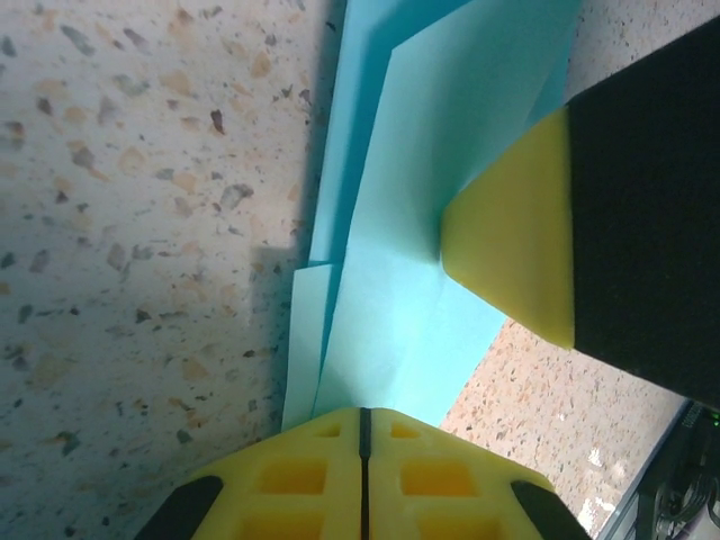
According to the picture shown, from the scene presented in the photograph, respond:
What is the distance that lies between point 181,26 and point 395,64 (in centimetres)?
4.2

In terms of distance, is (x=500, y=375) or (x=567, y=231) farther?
(x=500, y=375)

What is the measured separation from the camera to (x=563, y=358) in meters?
0.17

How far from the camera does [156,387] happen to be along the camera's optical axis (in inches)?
2.76

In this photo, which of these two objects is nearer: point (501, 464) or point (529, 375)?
point (501, 464)

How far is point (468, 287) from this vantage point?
8.9 cm

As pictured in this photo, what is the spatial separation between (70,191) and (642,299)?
0.252ft

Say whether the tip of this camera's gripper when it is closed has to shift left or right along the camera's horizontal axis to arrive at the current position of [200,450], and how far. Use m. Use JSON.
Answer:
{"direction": "left", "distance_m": 0.029}

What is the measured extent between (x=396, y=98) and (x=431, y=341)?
0.194 feet

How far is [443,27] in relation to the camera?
3.72 inches

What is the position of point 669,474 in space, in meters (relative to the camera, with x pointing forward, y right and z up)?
(0.293, 0.209, -0.138)

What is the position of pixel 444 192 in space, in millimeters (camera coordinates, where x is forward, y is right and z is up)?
(103, 20, 18)

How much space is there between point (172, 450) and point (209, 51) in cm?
6.5

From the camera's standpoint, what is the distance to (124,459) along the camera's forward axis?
0.07 metres

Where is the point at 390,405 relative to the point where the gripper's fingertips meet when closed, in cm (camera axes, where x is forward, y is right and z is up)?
(1.3, 0.6, 0.1)

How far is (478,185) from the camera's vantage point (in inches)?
3.22

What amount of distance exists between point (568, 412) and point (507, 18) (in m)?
0.15

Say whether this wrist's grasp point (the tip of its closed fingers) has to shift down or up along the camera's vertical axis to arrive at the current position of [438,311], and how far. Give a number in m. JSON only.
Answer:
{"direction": "up", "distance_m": 0.024}

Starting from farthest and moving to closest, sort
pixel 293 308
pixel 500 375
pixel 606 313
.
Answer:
pixel 500 375
pixel 293 308
pixel 606 313

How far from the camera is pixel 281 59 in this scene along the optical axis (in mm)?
75

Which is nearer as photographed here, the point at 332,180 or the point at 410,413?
the point at 332,180

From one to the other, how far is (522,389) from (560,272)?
103 millimetres

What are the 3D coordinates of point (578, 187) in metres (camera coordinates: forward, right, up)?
(0.062, 0.031, 0.012)

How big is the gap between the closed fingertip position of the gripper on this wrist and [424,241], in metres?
0.04

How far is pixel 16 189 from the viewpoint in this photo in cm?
5.5

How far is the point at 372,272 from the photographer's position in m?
0.09

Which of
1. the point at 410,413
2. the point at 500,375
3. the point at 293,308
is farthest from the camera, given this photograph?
the point at 500,375
